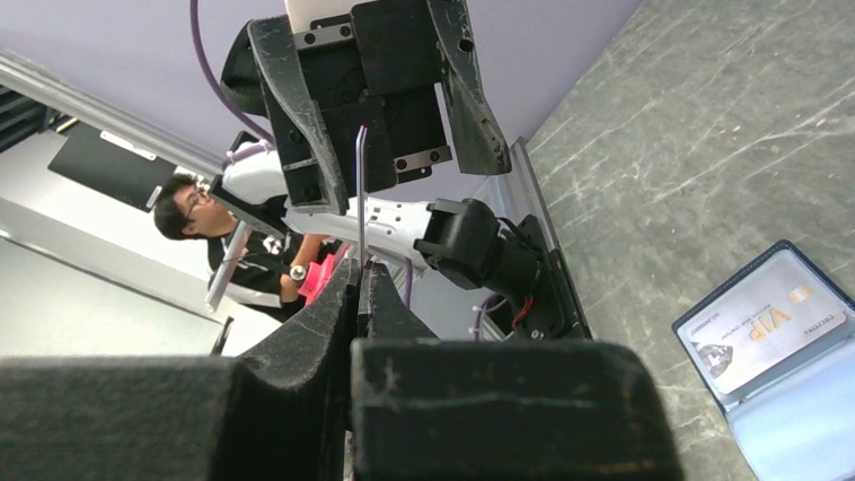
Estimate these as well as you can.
I'd like to know the width of the pale VIP credit card at column 779, row 311.
A. 0.055 metres
B. 0.038 metres
A. 0.055 metres
Tell me the distance from the camera to the pale VIP credit card at column 779, row 311.
A. 0.878 metres
B. 0.311 metres
C. 0.522 metres
B. 0.311 metres
I need the length of the pale VIP credit card at column 779, row 311.
A. 0.050 metres
B. 0.168 metres
C. 0.027 metres
D. 0.091 metres
D. 0.091 metres
